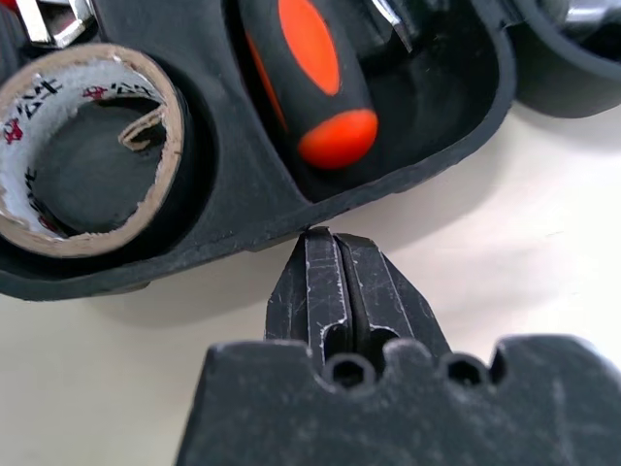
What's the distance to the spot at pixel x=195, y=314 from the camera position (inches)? 4.6 in
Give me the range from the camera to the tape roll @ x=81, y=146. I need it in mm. 121 mm
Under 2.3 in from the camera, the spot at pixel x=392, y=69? no
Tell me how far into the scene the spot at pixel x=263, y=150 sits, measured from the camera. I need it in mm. 107 mm
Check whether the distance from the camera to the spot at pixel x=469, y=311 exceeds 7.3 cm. yes
